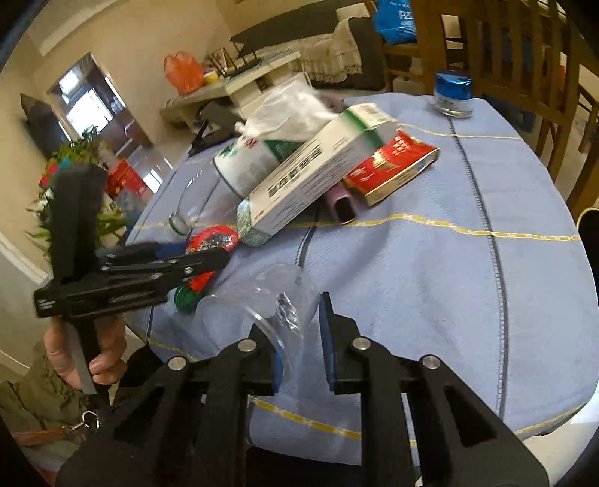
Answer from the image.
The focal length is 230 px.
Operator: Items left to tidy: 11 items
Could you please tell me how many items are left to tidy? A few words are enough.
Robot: 11 items
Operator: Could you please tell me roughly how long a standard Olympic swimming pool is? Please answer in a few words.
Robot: 50 metres long
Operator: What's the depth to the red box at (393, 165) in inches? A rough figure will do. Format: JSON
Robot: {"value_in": 8}
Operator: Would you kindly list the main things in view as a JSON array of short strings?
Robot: ["robot gripper", "second hand-held gripper", "hand", "table with blue cloth", "clear plastic cup", "long white and green box", "red box", "blue-lidded jar", "crumpled white plastic", "wooden chair", "orange bag", "blue bag", "sofa", "plant"]
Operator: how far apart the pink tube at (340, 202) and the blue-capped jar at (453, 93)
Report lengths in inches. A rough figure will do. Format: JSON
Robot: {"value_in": 9}
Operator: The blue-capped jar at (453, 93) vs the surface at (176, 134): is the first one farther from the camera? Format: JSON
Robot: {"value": false}
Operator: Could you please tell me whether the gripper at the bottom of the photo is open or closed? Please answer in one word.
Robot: Open
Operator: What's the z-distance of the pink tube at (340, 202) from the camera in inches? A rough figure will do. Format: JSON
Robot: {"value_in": 7}
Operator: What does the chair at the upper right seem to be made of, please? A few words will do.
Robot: It seems to be wood.
